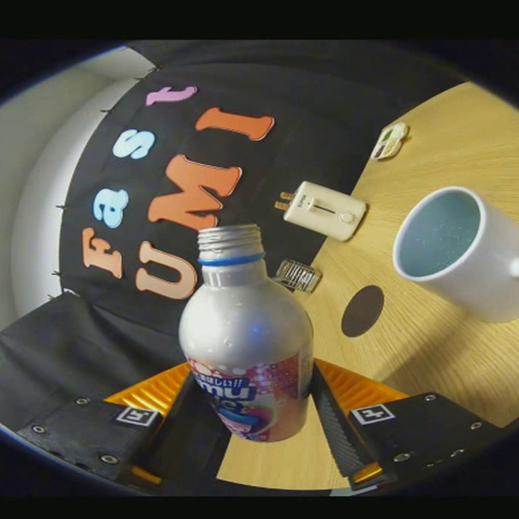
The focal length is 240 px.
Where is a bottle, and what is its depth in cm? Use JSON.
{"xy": [244, 321], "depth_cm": 9.7}
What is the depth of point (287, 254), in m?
0.95
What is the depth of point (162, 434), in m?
0.07
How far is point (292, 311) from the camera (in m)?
0.11
